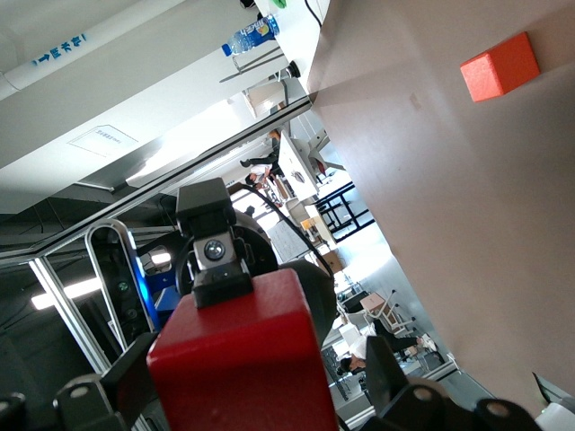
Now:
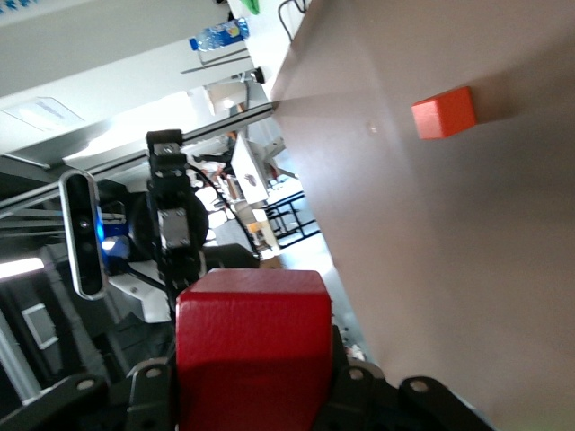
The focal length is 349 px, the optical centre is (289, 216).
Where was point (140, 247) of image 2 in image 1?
moved
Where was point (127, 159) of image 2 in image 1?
[179, 169]
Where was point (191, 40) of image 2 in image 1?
[224, 46]
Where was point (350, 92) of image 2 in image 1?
[390, 68]
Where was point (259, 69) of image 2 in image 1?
[292, 63]
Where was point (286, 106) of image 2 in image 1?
[324, 95]
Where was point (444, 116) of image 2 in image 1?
[499, 70]
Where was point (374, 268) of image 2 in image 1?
[436, 252]
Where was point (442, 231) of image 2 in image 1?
[510, 201]
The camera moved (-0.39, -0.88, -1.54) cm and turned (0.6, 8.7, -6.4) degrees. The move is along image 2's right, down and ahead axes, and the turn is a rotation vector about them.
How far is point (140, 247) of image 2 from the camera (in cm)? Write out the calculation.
Match in image 1: it moved, so can't triangulate
Depth ~ 26.2 cm
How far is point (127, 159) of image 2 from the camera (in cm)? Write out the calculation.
Match in image 1: (179, 169)
Lens distortion: small
With the camera's turn undone = (179, 169) rotated by (-0.6, -8.7, 6.4) degrees = (124, 154)
Disparity in y = 154 - 159 = -5 px, too small to triangulate
Depth ~ 119.7 cm
